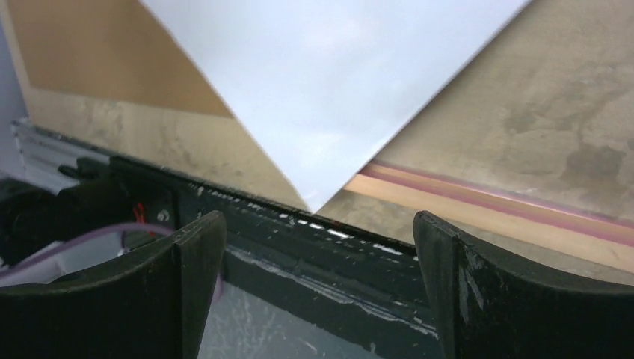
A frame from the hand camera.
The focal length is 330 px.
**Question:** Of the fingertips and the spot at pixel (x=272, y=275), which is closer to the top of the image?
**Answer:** The fingertips are nearer the top of the image than the spot at pixel (x=272, y=275).

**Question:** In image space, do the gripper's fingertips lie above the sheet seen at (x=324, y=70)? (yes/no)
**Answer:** No.

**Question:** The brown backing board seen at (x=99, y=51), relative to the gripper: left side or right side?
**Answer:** My answer: left.

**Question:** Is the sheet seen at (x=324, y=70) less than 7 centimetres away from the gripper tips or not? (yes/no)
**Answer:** No.

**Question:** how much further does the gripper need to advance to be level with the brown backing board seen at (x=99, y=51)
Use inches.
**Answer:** 10.4 inches forward.

